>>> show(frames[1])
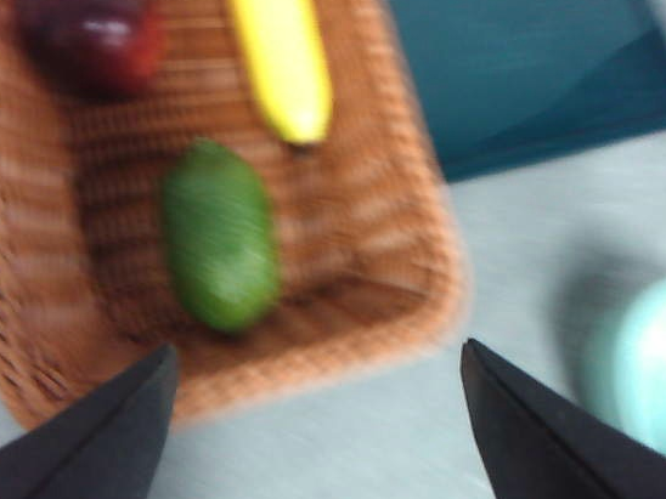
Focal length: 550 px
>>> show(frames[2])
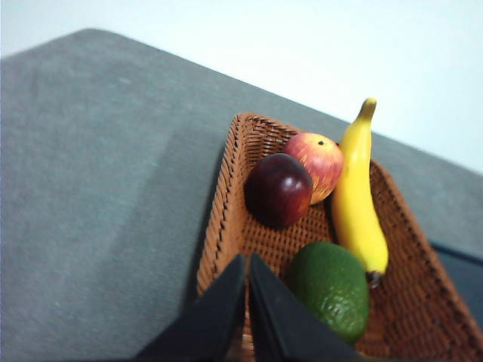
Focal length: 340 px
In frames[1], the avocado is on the left.
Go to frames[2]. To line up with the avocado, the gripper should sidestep right.
